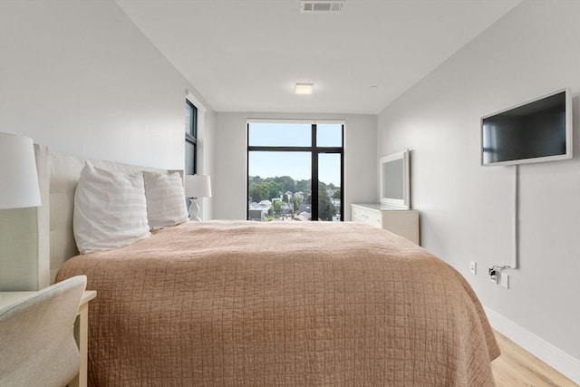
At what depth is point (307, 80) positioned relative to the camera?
379 centimetres

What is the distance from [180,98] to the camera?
3.58 metres

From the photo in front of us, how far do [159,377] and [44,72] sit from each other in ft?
5.09

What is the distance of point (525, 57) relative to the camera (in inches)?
86.5

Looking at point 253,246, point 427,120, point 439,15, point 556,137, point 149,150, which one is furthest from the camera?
point 427,120

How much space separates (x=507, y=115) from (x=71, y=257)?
287cm

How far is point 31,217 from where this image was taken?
126 cm

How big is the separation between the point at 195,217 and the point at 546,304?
314cm

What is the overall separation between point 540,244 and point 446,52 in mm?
1940

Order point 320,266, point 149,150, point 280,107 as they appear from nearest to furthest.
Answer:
point 320,266, point 149,150, point 280,107

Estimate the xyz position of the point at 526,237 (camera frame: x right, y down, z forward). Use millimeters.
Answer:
(1626, 306, 2186)

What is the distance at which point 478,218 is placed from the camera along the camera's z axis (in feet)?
8.86

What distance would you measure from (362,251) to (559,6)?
1969 millimetres

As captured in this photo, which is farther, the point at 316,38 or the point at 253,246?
the point at 316,38

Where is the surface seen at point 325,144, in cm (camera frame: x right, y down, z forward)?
(64, -87, 567)

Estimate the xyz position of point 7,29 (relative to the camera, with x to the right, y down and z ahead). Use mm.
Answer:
(-1229, -714, 1382)

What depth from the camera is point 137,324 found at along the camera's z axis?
3.97ft

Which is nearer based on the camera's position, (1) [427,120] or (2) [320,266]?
(2) [320,266]

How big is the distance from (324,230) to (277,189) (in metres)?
3.56

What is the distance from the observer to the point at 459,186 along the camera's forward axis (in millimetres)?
2990

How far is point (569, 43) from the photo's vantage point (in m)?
1.86

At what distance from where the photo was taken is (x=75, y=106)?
184 cm

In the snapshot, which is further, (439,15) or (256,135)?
(256,135)
